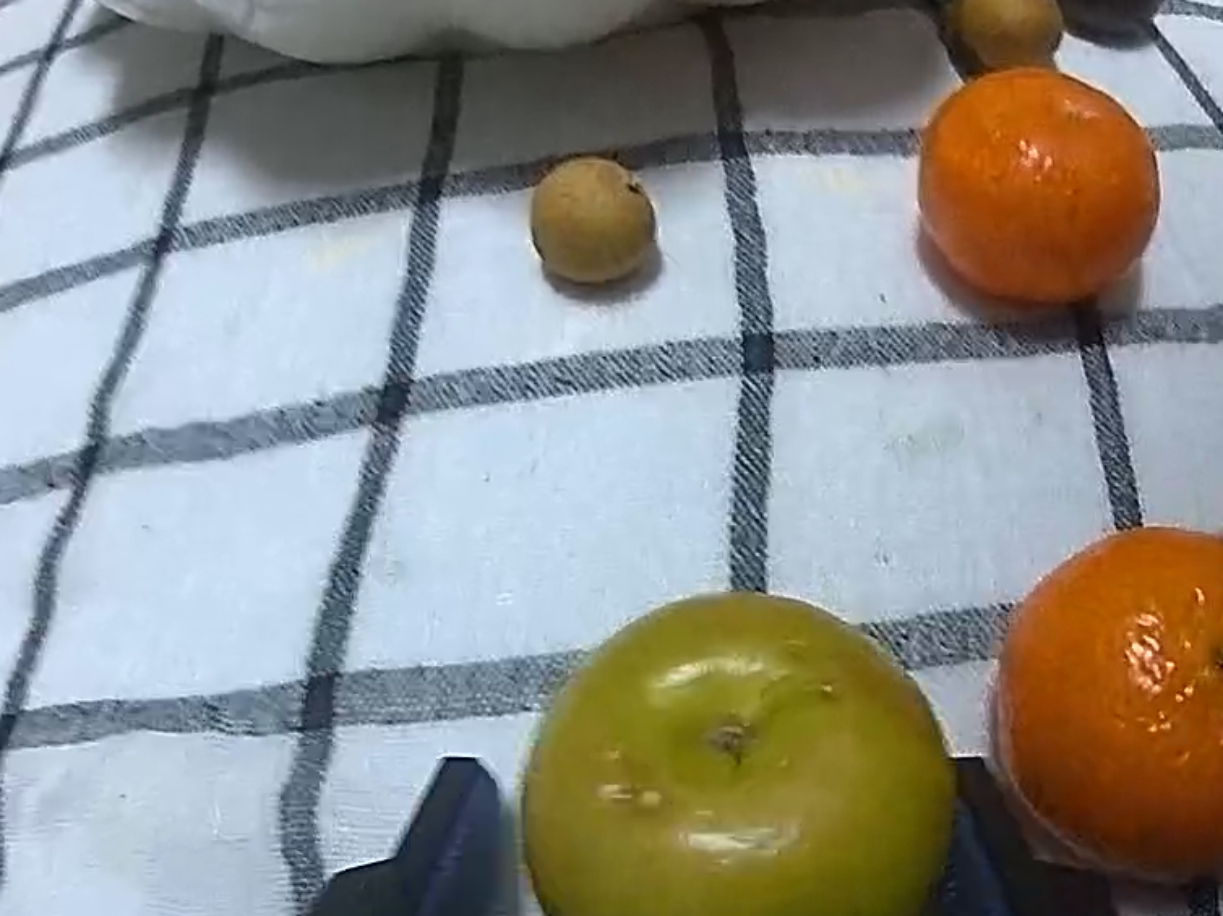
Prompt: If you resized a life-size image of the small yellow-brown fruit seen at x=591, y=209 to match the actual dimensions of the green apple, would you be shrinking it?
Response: no

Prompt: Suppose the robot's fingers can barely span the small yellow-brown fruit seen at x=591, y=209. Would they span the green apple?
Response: no

